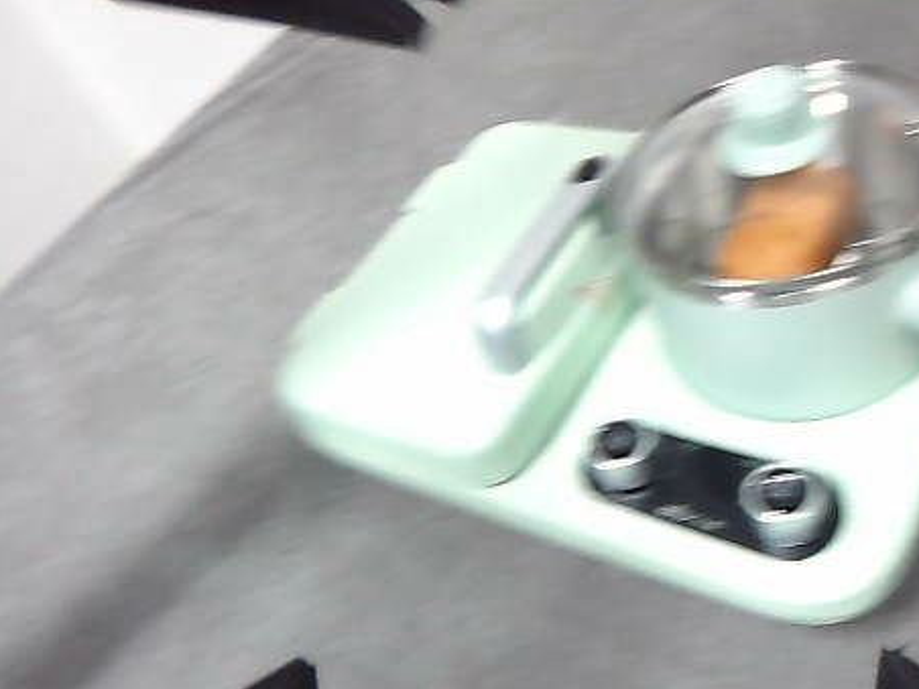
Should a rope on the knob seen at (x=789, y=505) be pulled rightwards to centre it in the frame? no
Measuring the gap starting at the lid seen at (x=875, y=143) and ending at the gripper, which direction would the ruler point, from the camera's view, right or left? left
